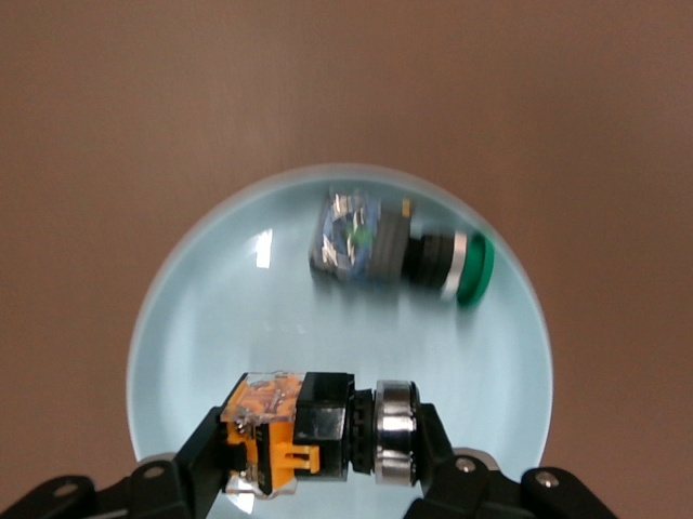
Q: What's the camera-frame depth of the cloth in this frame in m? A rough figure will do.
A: I don't see any cloth in this image.
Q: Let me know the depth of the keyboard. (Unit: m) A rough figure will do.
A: I can't tell, because I don't see any keyboard.
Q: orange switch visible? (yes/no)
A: Yes
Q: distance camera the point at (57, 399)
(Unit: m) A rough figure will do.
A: 0.18 metres
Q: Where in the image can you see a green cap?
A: (476, 270)
